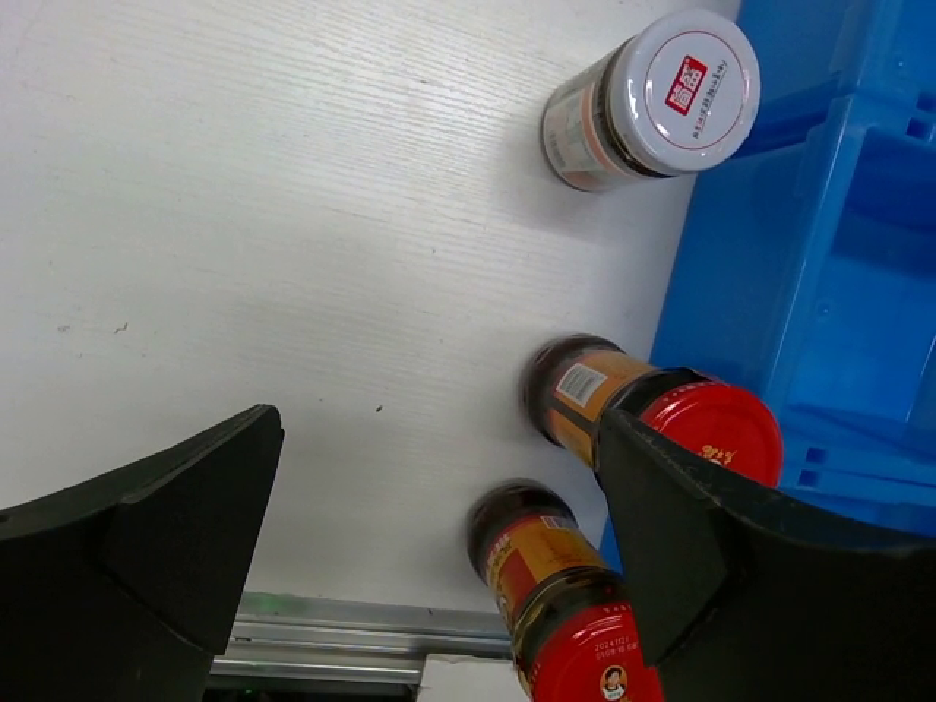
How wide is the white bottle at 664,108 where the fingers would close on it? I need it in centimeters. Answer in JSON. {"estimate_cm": 5.8}
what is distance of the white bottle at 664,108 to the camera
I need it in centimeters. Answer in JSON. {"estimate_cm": 22.4}
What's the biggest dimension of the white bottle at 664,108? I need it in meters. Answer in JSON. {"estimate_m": 0.103}
